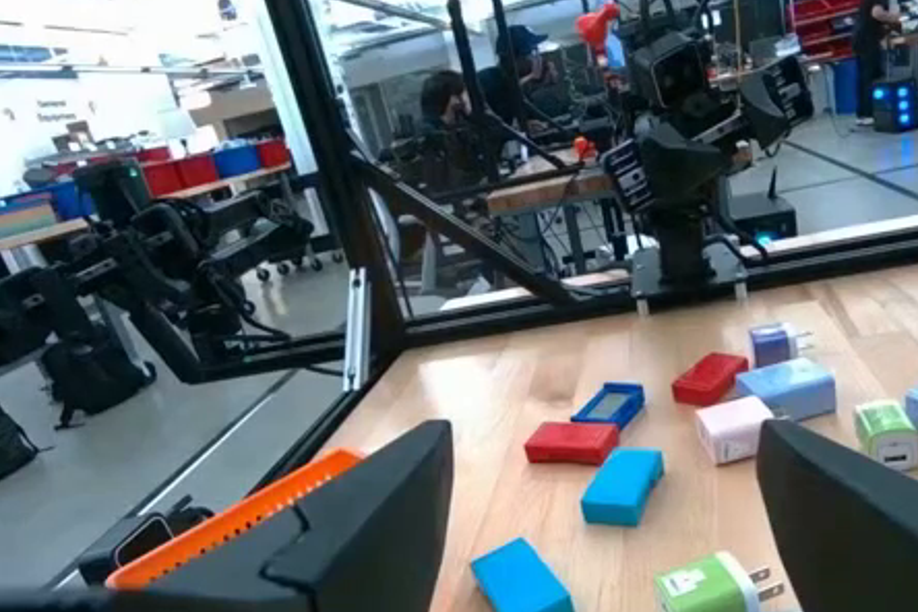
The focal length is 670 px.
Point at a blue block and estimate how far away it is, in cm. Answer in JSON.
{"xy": [524, 590], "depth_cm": 34.7}
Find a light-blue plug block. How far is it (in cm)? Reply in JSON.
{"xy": [625, 480], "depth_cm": 41.9}
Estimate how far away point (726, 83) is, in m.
0.570
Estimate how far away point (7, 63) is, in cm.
453.7
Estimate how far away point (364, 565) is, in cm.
6.9
